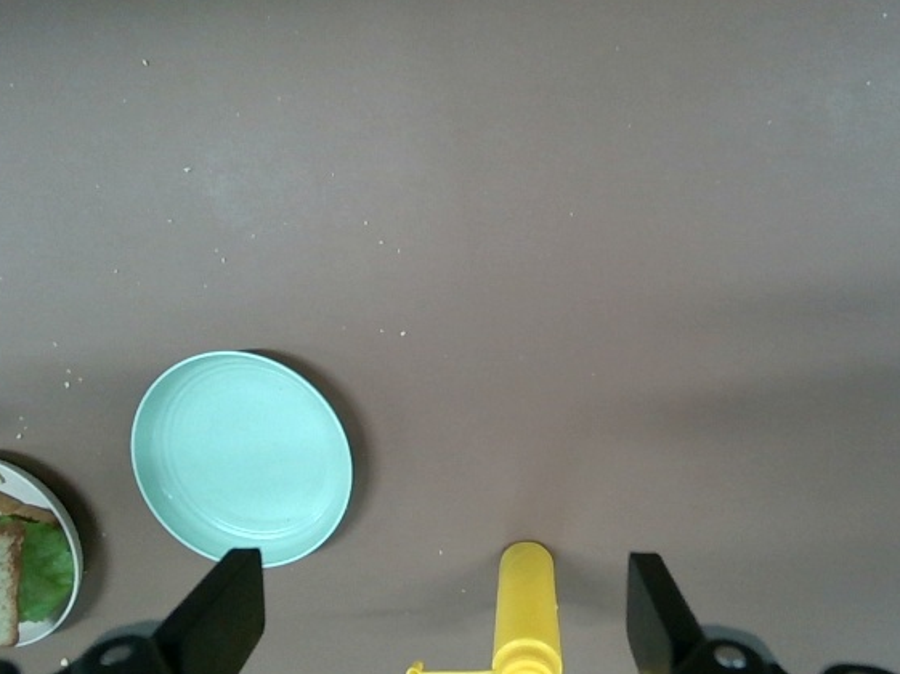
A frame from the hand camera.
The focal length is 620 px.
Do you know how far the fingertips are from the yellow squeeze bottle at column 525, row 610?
around 32 centimeters
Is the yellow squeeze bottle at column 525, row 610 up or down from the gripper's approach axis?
down
